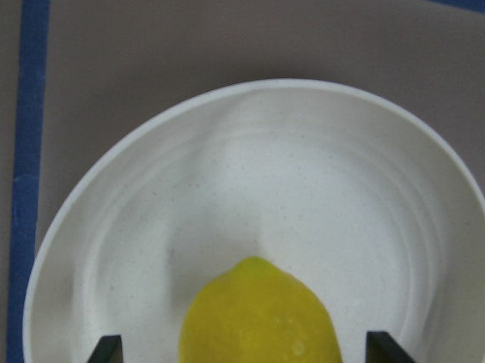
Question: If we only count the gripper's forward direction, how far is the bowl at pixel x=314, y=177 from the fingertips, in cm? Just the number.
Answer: 2.1

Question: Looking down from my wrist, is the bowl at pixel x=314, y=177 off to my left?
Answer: no

